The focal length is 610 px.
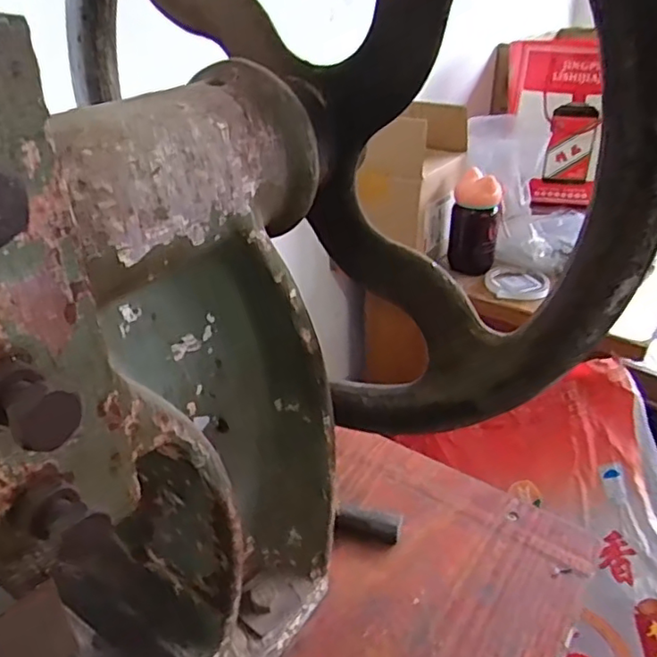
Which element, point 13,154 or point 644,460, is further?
point 644,460

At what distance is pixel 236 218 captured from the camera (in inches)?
11.59

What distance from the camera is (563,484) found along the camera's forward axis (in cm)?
77.7

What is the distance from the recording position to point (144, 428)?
24.7 centimetres

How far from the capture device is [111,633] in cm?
34.3

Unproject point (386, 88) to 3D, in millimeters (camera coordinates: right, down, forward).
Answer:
(31, -129, 327)

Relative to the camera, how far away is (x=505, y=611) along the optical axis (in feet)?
1.475

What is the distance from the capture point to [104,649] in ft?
1.071

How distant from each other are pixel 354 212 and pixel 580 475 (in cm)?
56.3

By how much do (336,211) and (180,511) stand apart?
202 millimetres

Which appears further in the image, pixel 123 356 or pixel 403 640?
pixel 403 640

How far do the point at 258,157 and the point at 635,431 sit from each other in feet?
2.198

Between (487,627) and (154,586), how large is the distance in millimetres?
236

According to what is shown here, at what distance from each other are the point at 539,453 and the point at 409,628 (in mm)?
404

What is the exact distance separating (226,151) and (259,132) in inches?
1.05

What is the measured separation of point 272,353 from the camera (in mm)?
390

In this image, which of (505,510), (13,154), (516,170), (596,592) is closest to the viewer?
(13,154)

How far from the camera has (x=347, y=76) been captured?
337mm

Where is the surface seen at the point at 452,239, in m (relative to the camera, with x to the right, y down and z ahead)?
(0.188, -0.135, 0.926)

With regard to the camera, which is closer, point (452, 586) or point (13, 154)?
point (13, 154)

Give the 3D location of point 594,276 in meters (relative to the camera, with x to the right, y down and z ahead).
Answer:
(0.129, -0.025, 0.294)

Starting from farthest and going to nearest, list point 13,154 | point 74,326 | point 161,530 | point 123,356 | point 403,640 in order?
point 403,640
point 161,530
point 123,356
point 74,326
point 13,154

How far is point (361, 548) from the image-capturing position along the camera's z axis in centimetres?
49.7
